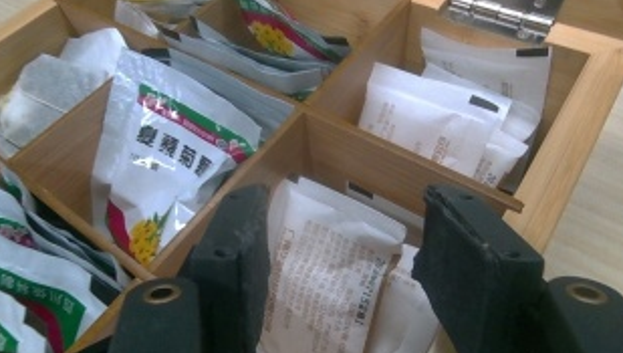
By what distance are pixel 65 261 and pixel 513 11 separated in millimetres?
170

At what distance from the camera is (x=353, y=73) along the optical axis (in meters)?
0.16

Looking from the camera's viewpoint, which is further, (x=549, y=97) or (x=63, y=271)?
(x=549, y=97)

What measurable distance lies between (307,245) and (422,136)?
0.06 m

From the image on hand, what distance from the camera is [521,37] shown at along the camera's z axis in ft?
0.51

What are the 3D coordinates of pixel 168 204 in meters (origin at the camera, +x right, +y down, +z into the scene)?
(-0.050, 0.010, 0.152)

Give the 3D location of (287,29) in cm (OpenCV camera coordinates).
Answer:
(-1.0, -6.1, 18.4)

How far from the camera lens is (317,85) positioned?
148mm

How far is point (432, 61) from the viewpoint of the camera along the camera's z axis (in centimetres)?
18.0

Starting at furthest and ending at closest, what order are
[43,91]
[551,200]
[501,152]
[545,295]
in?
[43,91] → [501,152] → [551,200] → [545,295]

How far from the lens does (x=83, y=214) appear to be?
0.558ft

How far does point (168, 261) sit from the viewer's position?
116mm

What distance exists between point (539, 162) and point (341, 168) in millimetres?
61

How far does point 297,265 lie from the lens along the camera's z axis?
13.9 cm

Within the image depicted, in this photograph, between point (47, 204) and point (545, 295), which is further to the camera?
point (47, 204)

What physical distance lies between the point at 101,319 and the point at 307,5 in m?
0.16

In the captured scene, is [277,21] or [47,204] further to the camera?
[277,21]

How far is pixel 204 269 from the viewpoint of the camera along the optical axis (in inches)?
2.78

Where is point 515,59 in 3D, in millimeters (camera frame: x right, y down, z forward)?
(73, -42, 158)

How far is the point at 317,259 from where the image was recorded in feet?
0.45

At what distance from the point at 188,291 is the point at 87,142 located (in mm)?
118

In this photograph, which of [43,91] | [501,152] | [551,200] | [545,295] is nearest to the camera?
[545,295]

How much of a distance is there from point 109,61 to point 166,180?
2.32 inches
